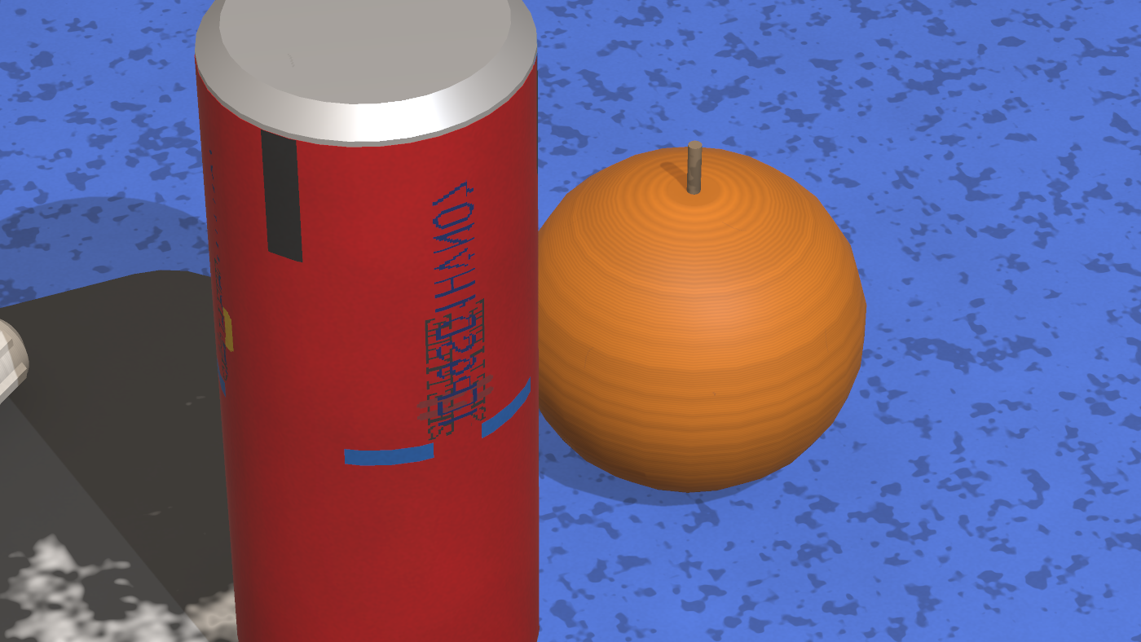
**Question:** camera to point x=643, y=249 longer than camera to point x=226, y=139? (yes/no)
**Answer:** yes

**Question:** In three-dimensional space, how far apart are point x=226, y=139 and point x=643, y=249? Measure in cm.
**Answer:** 11

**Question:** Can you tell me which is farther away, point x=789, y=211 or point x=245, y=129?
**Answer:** point x=789, y=211

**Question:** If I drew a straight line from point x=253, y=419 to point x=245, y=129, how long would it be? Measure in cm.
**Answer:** 6

